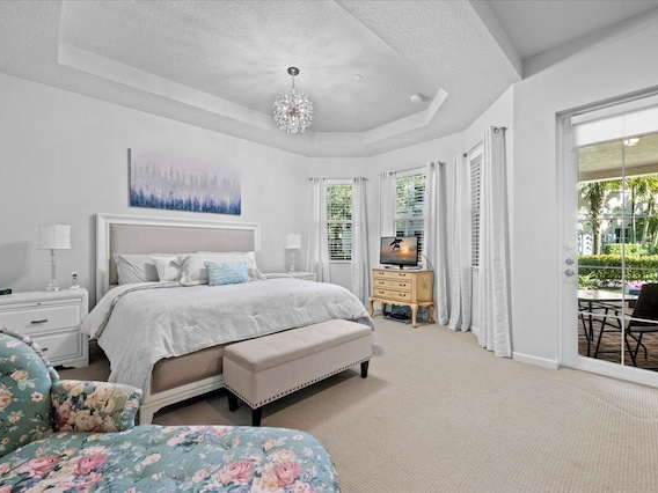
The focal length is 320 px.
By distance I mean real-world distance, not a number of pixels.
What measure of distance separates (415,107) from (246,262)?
3000 millimetres

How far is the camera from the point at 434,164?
4805 millimetres

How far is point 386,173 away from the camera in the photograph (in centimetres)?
549

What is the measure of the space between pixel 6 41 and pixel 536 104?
4.52 metres

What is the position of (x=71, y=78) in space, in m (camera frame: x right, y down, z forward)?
(-2.46, -1.62, 3.21)

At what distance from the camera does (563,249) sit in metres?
2.93

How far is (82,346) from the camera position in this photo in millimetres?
3105

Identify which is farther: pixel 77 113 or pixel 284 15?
pixel 77 113

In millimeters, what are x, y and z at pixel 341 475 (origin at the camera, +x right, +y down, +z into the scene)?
(65, 1146, 1626)

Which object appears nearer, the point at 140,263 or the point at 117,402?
the point at 117,402

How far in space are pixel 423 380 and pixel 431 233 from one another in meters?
2.68

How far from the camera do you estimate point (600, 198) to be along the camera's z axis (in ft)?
9.12

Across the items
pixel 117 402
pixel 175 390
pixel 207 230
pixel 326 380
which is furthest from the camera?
pixel 207 230

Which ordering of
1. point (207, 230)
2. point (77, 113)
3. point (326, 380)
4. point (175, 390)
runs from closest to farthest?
point (175, 390) → point (326, 380) → point (77, 113) → point (207, 230)

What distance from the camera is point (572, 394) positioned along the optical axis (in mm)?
2408

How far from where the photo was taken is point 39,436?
1.20 meters

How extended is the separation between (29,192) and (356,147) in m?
4.10

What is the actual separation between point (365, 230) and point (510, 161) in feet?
9.05

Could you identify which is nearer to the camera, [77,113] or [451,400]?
[451,400]

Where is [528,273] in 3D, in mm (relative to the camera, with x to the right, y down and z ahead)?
(1926, 260, 3049)

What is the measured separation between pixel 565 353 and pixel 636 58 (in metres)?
2.51

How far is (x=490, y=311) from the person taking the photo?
3.45 meters

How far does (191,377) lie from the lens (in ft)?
7.41
